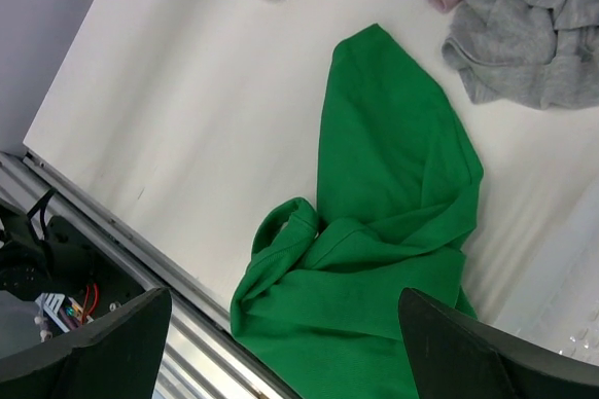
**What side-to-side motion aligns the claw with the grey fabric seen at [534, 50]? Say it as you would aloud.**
Right by twenty centimetres

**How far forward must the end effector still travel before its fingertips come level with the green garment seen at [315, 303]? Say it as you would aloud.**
Nine centimetres

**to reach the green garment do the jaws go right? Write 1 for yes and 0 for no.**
1

